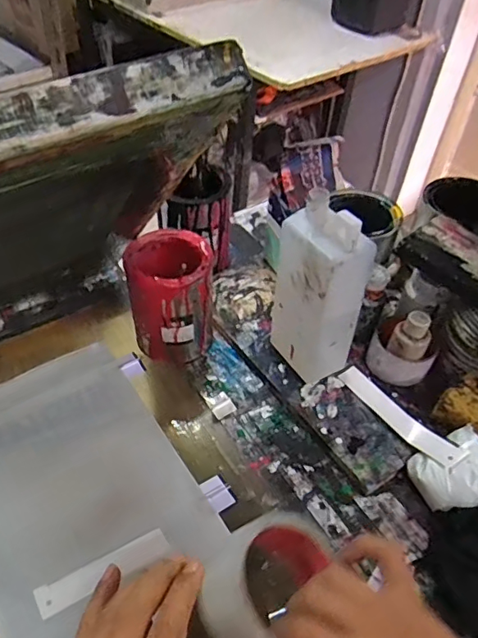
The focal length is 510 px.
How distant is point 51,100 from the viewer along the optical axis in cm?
28.8

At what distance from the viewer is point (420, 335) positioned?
62.4 cm

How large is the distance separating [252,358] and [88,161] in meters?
0.404

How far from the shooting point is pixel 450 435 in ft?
1.979

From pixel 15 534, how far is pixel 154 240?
1.283ft

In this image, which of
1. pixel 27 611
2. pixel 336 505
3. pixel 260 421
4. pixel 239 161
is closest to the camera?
pixel 27 611

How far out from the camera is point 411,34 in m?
1.911

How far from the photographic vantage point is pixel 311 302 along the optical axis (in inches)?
23.00

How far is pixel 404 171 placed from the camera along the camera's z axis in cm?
226.7

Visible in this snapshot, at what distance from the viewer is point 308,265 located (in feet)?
1.862

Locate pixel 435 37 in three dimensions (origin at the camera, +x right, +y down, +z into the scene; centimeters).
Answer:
(66.2, -93.8, 191.6)

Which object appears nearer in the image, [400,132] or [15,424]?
[15,424]

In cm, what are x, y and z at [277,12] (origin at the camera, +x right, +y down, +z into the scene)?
(12.4, -102.1, 188.9)

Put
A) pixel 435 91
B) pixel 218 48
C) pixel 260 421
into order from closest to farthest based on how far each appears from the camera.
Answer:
1. pixel 218 48
2. pixel 260 421
3. pixel 435 91

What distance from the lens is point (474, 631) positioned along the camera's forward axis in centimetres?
48.3

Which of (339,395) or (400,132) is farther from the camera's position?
(400,132)

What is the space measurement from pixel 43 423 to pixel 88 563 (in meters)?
0.195

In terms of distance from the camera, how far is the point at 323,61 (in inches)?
66.96

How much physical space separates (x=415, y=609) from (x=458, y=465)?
28.4 cm

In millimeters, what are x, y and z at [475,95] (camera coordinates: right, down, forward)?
(859, -799, 2048)

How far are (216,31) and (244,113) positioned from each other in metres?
0.312

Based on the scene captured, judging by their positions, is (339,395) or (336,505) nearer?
(336,505)

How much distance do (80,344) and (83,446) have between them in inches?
7.07
